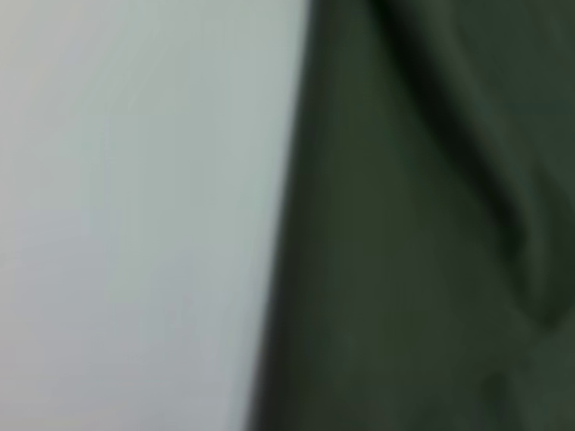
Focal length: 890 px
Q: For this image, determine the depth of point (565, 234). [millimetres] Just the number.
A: 365
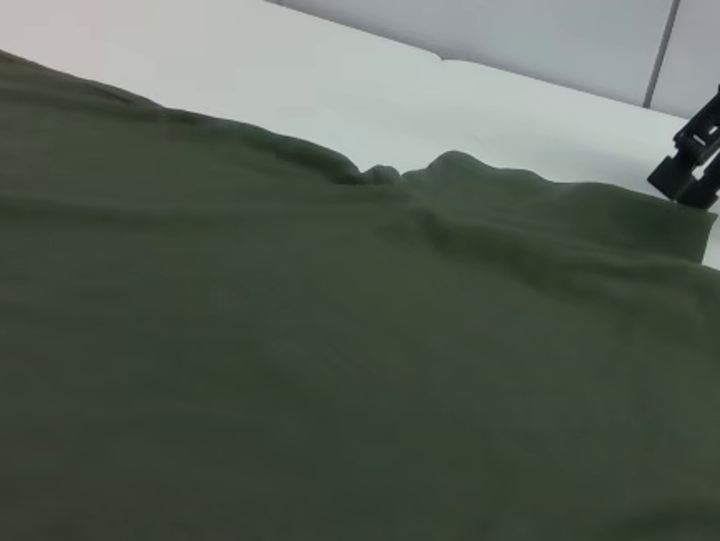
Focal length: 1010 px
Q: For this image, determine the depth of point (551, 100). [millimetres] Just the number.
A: 845
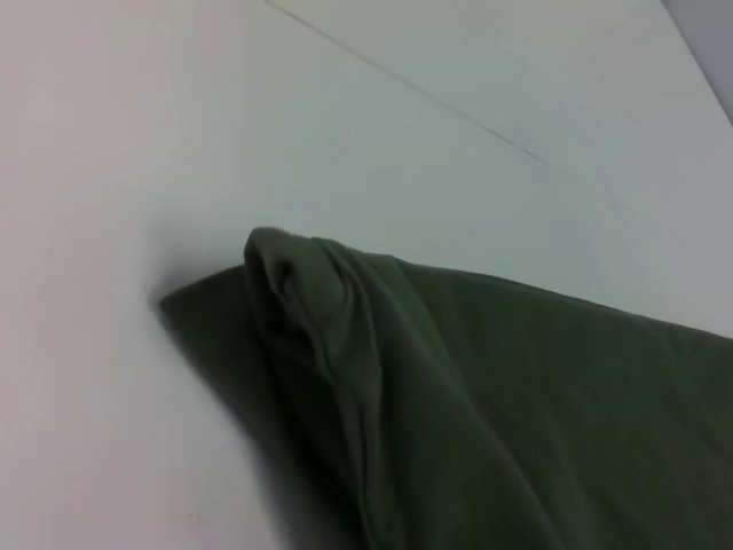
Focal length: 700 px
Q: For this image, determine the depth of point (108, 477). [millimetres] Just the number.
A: 158
